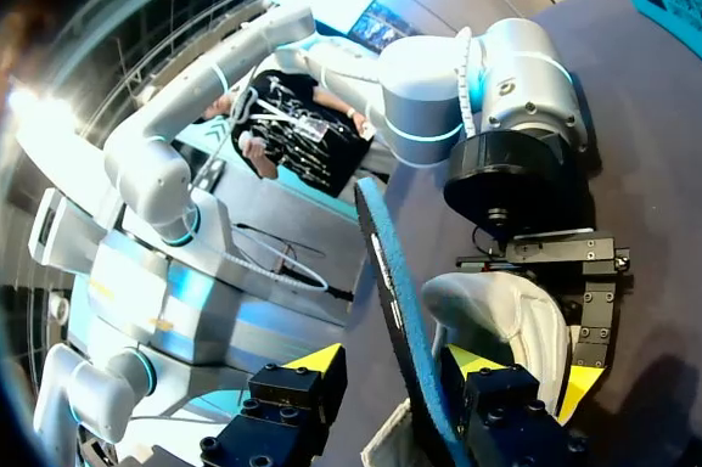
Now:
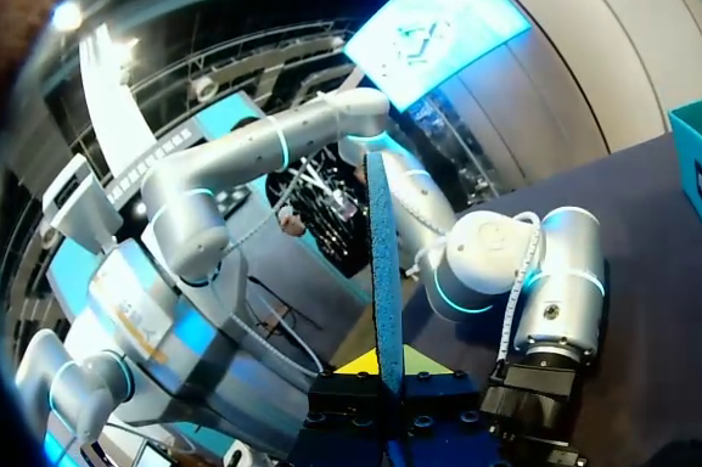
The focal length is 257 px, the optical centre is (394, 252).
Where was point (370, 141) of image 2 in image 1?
[303, 43]
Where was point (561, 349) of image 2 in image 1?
[535, 123]
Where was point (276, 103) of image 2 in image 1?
hidden
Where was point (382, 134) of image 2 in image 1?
[313, 34]
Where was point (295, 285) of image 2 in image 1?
[293, 229]
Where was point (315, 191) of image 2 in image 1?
[281, 125]
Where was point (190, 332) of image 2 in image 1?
[187, 290]
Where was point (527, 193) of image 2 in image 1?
hidden
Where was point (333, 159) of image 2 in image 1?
[290, 92]
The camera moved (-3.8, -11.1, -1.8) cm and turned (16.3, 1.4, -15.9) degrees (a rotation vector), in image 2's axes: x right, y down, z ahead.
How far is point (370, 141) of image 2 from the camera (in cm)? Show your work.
In image 1: (303, 43)
Lens distortion: too large to triangulate
Depth by eye ≈ 46.7 cm
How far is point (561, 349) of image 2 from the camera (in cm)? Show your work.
In image 1: (535, 123)
Lens distortion: too large to triangulate
Depth by eye ≈ 18.9 cm
